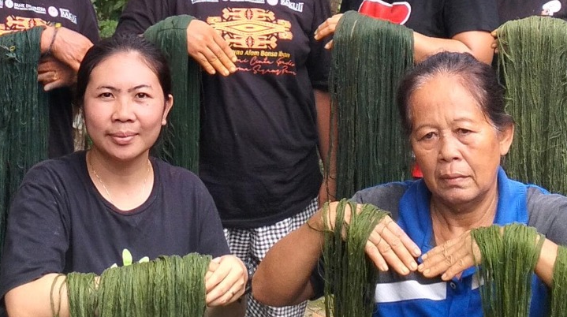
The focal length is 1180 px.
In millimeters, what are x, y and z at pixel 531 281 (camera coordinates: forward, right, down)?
(2216, 458, 225)

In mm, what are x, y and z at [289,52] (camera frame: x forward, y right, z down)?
(3158, 17, -285)

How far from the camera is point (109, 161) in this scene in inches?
98.9

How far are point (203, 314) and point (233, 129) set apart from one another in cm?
89

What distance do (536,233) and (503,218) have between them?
13cm

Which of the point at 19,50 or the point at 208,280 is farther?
the point at 19,50

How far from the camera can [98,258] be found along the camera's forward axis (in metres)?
2.45

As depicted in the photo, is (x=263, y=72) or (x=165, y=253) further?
(x=263, y=72)

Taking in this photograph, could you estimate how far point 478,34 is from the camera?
9.87ft

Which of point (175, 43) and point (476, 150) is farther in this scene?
point (175, 43)

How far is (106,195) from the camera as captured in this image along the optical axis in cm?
251

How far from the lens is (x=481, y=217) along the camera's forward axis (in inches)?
92.0

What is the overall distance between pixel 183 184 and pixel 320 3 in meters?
0.88

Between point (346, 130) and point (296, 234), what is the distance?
30.9 inches

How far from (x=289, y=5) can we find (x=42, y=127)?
2.42 feet

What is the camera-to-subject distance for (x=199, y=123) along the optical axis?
3.17 metres

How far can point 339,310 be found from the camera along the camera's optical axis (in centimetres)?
237

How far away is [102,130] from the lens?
8.02 feet

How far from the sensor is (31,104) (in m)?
3.06

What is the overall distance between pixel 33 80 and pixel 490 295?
1.40 metres

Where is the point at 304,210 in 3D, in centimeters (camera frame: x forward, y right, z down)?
(331, 6, 14)
